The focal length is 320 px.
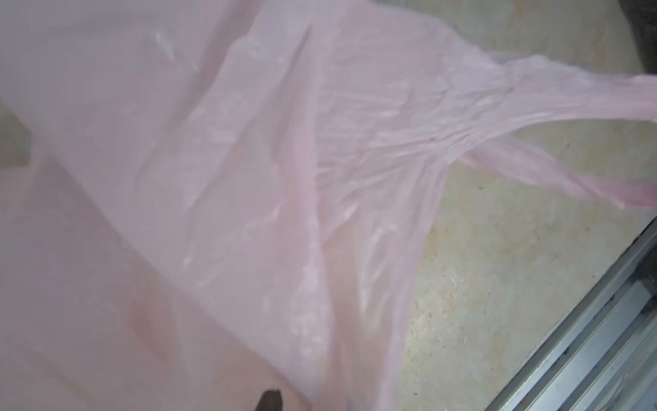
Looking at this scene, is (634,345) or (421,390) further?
(634,345)

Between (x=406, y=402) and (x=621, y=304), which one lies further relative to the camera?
(x=621, y=304)

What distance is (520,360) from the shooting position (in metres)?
0.300

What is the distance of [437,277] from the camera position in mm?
293

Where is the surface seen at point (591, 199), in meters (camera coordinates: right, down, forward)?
(0.256, -0.005, 0.339)

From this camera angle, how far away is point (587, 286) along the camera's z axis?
1.067 feet

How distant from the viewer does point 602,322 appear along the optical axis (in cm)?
32.3

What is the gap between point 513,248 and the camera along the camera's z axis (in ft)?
1.028

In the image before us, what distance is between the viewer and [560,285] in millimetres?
319

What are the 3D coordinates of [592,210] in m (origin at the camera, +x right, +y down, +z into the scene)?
(0.256, 0.005, 0.337)

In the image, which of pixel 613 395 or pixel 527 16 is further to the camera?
pixel 527 16

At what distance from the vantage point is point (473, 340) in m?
0.293

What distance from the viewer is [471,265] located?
0.302 meters

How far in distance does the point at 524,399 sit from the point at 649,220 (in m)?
0.215

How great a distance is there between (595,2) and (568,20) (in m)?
0.042

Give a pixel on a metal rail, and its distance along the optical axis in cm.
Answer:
[572, 387], 30.7 cm

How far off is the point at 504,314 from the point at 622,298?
12.7 centimetres

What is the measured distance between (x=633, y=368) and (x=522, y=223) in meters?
0.165
